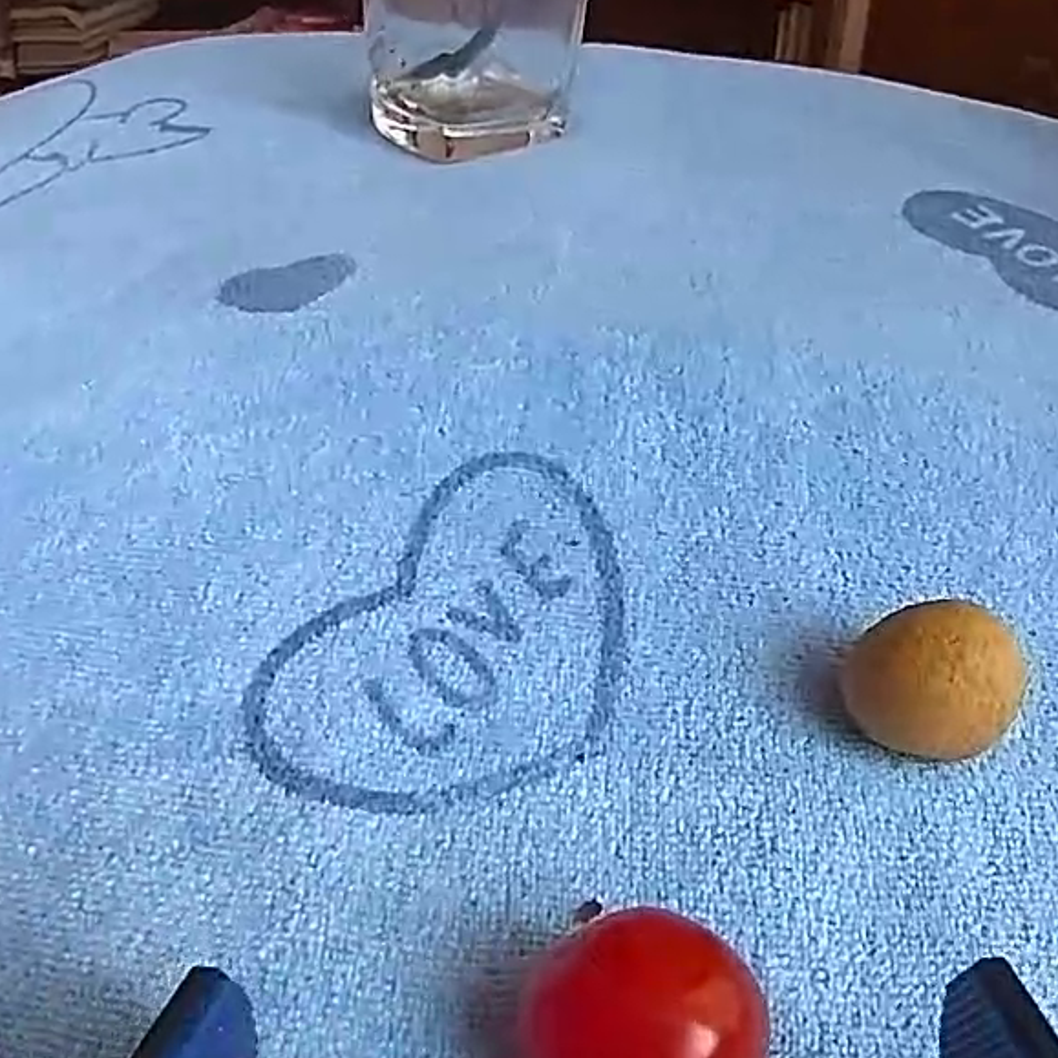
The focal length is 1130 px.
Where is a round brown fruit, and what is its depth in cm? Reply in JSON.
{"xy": [934, 678], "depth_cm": 16.3}
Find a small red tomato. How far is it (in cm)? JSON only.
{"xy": [642, 1031], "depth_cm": 11.8}
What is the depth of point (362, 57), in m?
0.40
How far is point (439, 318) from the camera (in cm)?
24.9
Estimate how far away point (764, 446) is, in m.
0.22
